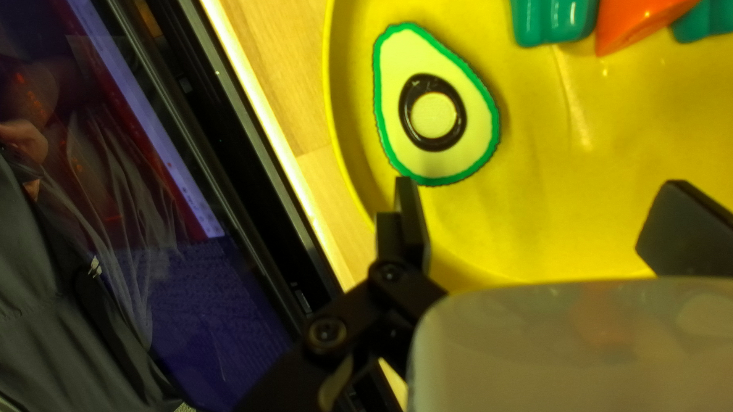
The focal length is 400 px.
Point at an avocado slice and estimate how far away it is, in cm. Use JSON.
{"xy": [474, 115], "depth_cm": 16.5}
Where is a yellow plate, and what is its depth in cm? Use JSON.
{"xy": [564, 237], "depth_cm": 20.8}
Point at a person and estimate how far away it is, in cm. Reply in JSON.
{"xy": [45, 305], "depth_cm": 47.5}
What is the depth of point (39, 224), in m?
0.45
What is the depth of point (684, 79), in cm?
18.2
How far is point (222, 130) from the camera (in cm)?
19.1
